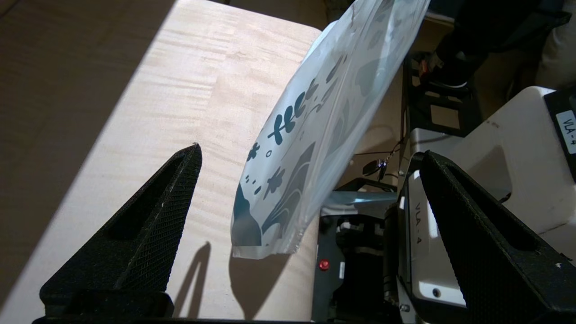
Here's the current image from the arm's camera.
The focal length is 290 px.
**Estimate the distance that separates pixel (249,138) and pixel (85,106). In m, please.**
0.157 m.

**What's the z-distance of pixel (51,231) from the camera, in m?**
0.219 m.

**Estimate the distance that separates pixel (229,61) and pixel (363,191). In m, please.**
0.666 m.

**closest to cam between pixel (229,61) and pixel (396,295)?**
Pixel (229,61).

